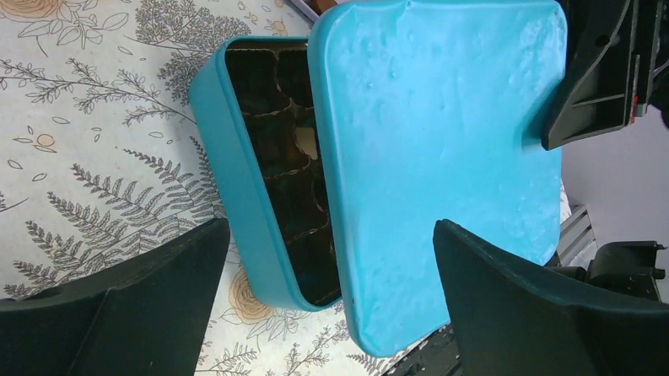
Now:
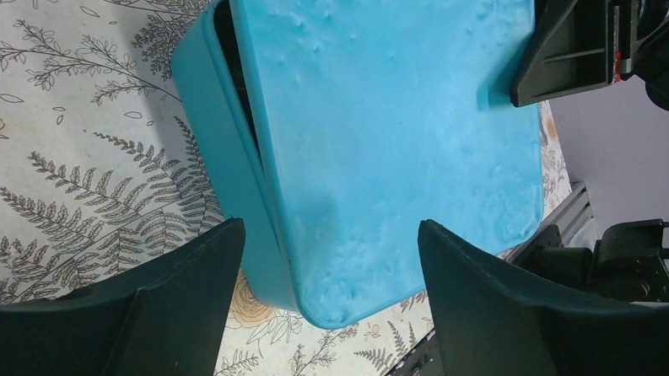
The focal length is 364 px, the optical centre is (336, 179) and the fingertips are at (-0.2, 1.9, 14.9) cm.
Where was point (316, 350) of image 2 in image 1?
[311, 350]
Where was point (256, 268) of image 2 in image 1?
[257, 271]
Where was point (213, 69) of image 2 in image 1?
[222, 97]
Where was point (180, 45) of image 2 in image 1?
[197, 76]
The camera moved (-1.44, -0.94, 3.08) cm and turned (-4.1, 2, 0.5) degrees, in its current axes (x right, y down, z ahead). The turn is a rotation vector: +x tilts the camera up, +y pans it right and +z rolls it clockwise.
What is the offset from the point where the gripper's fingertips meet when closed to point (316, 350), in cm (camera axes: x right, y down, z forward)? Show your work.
Same point in image 1: (311, 350)
Lens distortion: small
Corrected for the turn = (311, 350) rotated by (4.1, -2, -0.5) degrees = (300, 320)
Parallax in y = 320 - 350 = -30 px
Pixels from centre = 320 - 179 = 141 px
Depth = (focal length × move down - pixels from centre × move ahead) / parallax = (364 × (-0.94) - 141 × 3.08) / (-30) = (-342.16 - 434.28) / (-30) = -776.44 / (-30) = 25.9 cm
Right of the camera = (x - centre x) × depth / focal length = (316 - 336) × 25.9 / 364 = -1.4 cm
Down from the camera = (y - centre y) × depth / focal length = (350 - 179) × 25.9 / 364 = 12.2 cm
Offset = (right, down, depth) - fingertips = (-1.4, 12.2, 25.9) - (-0.2, 1.9, 14.9) = (-1.2, 10.3, 11.0) cm
Between the fingers? no
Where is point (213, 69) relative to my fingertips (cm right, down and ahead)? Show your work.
Same point in image 1: (222, 97)
Lens distortion: small
Corrected for the turn = (222, 97) rotated by (4.1, -2, -0.5) degrees = (205, 69)
Parallax in x = 205 - 213 = -8 px, too small to triangulate
Depth by eye ≈ 17.0 cm
Right of the camera = (x - centre x) × depth / focal length = (213 - 336) × 17.0 / 364 = -5.7 cm
Down from the camera = (y - centre y) × depth / focal length = (69 - 179) × 17.0 / 364 = -5.1 cm
Offset = (right, down, depth) - fingertips = (-5.7, -5.1, 17.0) - (-0.2, 1.9, 14.9) = (-5.5, -7.0, 2.1) cm
Between the fingers? no
